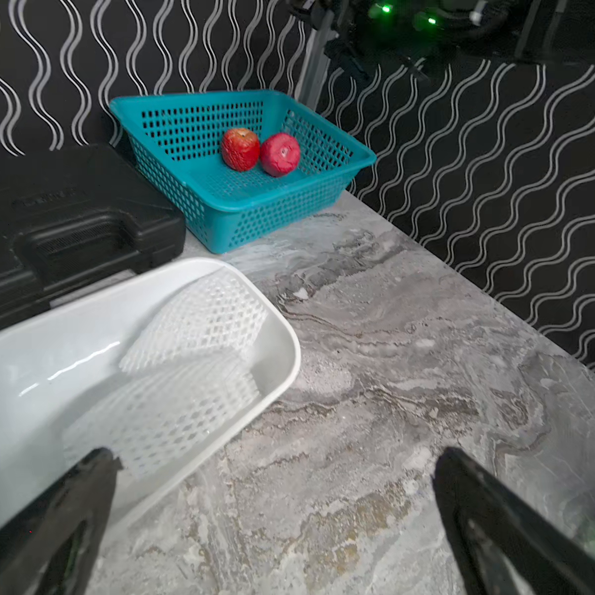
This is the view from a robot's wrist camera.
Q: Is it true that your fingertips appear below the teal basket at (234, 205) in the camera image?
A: Yes.
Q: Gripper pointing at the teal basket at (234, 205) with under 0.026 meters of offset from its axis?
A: no
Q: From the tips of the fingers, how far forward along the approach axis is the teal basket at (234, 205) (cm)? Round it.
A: Around 30 centimeters forward.
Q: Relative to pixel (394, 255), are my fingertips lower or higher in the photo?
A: In the photo, the fingertips appear lower than pixel (394, 255).
